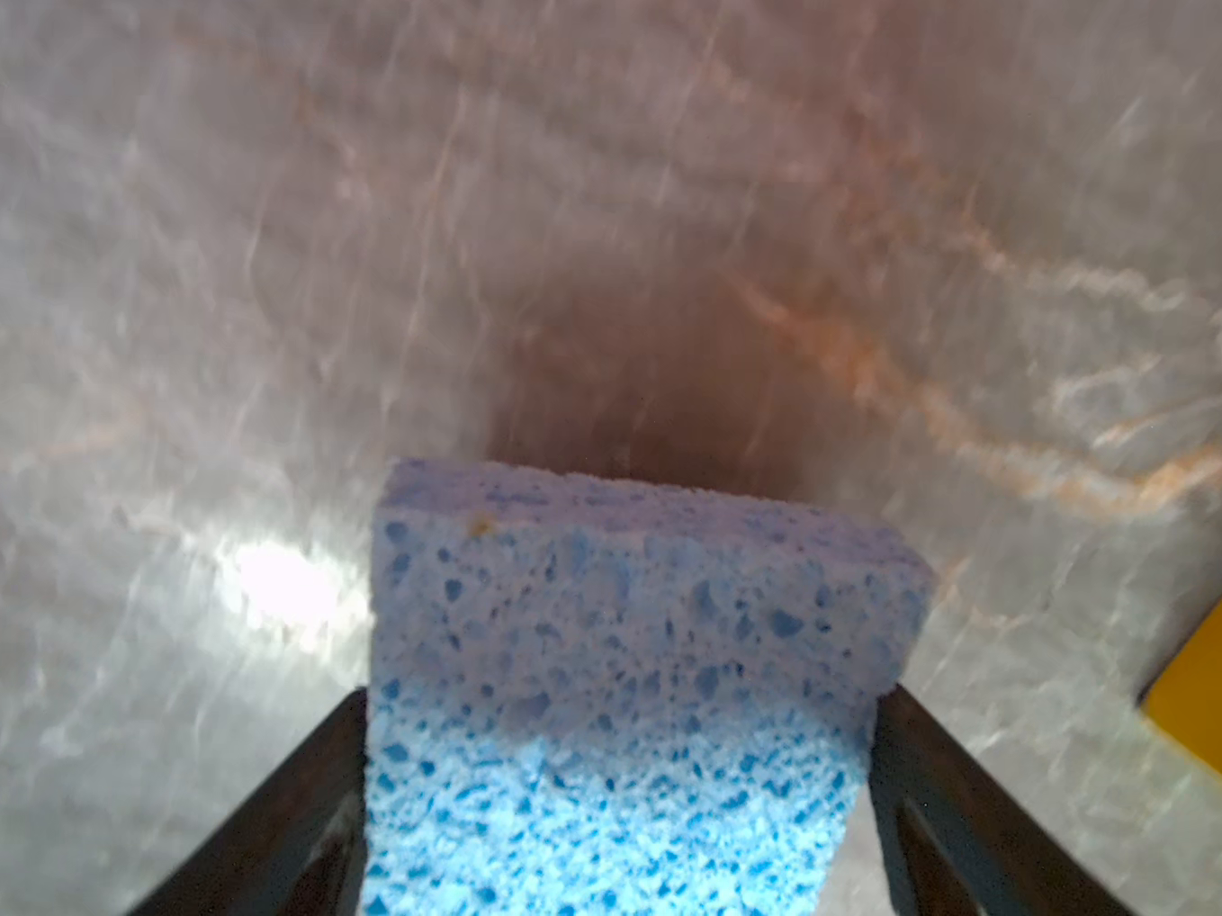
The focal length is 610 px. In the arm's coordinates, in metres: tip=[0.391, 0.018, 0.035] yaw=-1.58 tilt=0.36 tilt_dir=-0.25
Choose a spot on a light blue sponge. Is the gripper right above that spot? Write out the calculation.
Light blue sponge: at (639, 651)
Spot straight below the gripper: (618, 724)
Offset right in the image ≈ 0.002 m
Offset up in the image ≈ 0.014 m
Image right, in the arm's axes = (cos(yaw), sin(yaw)) = (cos(-1.58), sin(-1.58)) = (-0.009, -1.000)
Image up, in the arm's axes = (-sin(yaw), cos(yaw)) = (1.000, -0.009)
Move = offset right × image right + offset up × image up = 0.002 × (-0.009, -1.000) + 0.014 × (1.000, -0.009) = (0.014, -0.002) m
New position = tip + move = (0.391, 0.018) + (0.014, -0.002) = (0.405, 0.016) m
Length of the move = √(0.014² + (-0.002)²) = 0.014 m
Lined up (within 0.02 m)? 0.014 < 0.02, so yes
